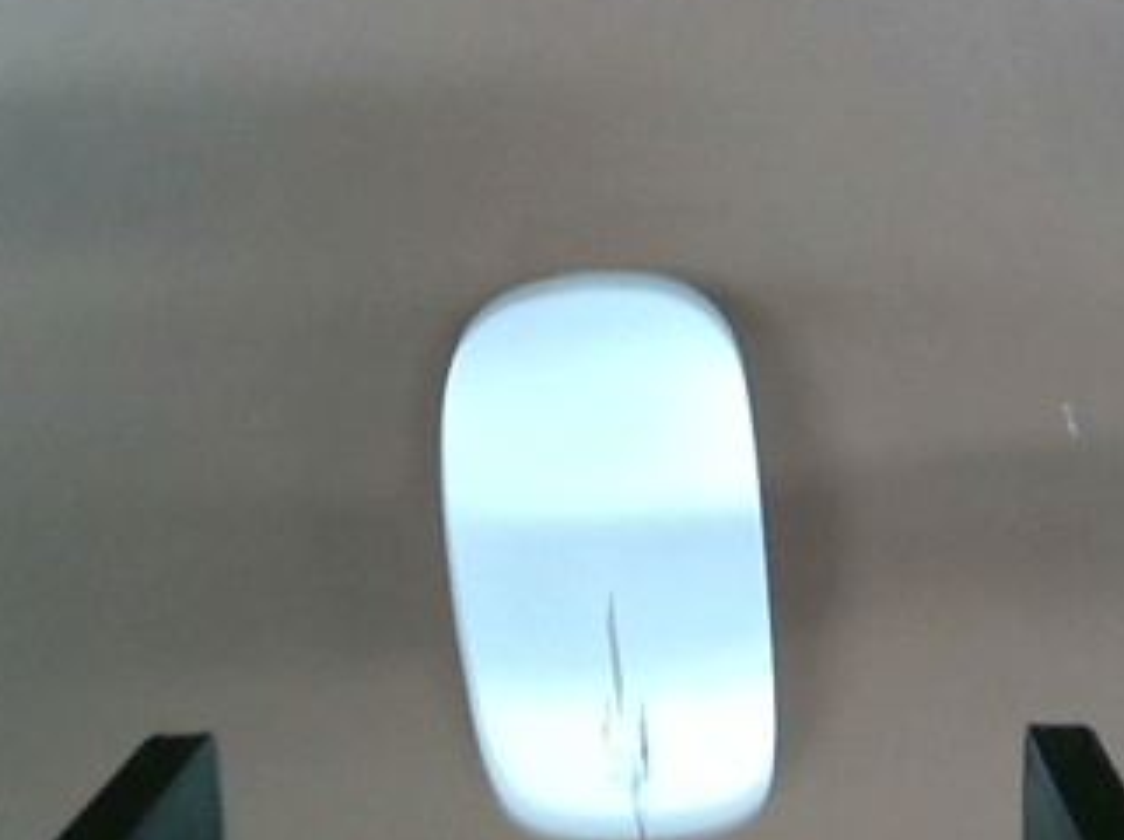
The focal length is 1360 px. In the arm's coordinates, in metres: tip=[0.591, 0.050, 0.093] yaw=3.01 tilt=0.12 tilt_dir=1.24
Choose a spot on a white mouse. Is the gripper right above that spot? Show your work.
White mouse: at (600, 453)
Spot straight below the gripper: (671, 469)
Error right in the picture ≈ -0.013 m
Error up in the picture ≈ 0.003 m
Picture right, in the arm's axes = (cos(yaw), sin(yaw)) = (cos(3.01), sin(3.01)) = (-0.991, 0.131)
Picture up, in the arm's axes = (-sin(yaw), cos(yaw)) = (-0.131, -0.991)
Move = error right × picture right + error up × picture up = -0.013 × (-0.991, 0.131) + 0.003 × (-0.131, -0.991) = (0.012, -0.005) m
Goal = tip + move = (0.591, 0.050) + (0.012, -0.005) = (0.603, 0.045) m
Distance to move = √(0.012² + (-0.005)²) = 0.013 m
Lined up (within 0.02 m)? 0.013 < 0.02, so yes
